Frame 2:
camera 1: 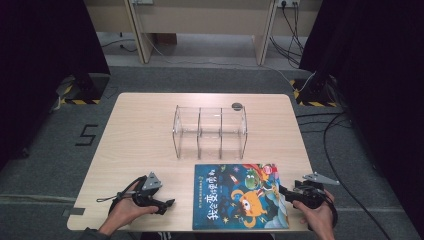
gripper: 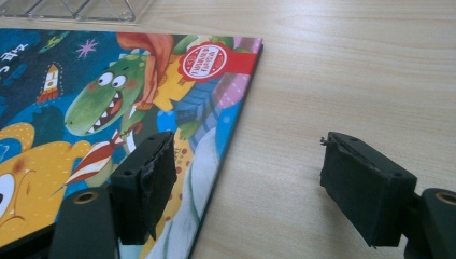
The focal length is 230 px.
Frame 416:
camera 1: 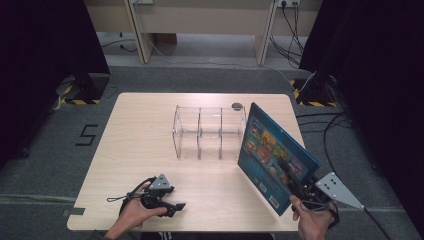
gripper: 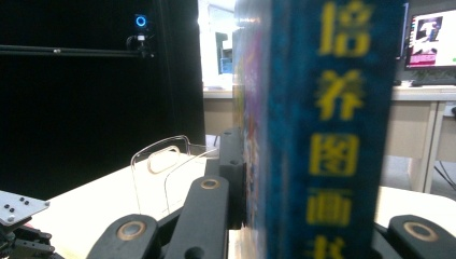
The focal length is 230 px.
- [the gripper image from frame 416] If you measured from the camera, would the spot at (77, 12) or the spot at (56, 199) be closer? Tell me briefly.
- The spot at (56, 199) is closest.
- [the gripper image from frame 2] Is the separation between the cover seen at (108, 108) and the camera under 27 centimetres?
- yes
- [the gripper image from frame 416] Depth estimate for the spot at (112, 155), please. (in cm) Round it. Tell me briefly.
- Roughly 155 centimetres.
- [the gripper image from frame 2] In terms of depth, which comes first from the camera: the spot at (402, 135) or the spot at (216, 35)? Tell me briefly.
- It's the spot at (402, 135).
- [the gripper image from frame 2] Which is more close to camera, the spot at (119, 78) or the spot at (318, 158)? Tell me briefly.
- The spot at (318, 158).
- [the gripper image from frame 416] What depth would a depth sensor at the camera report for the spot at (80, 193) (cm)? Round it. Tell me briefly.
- Around 59 centimetres.
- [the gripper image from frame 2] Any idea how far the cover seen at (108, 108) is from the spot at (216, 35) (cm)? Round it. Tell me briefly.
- That's roughly 10 centimetres.
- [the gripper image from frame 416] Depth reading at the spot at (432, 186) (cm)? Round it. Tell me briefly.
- Around 171 centimetres.
